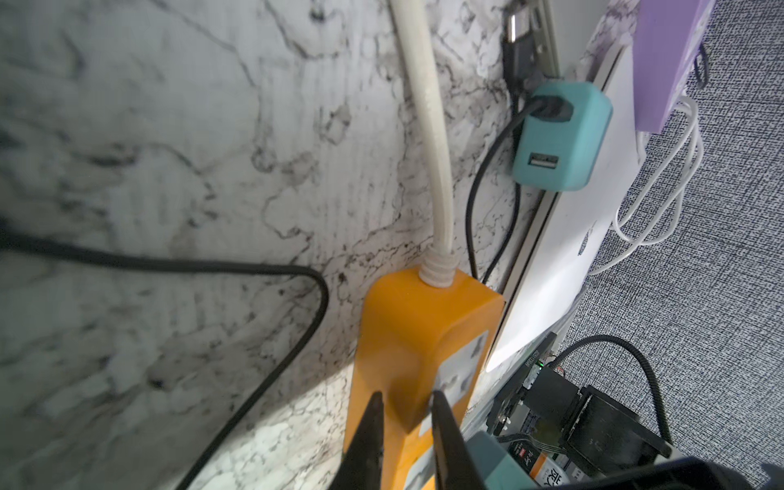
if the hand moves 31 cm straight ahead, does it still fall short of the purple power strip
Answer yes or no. No.
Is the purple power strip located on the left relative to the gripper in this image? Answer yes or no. No.
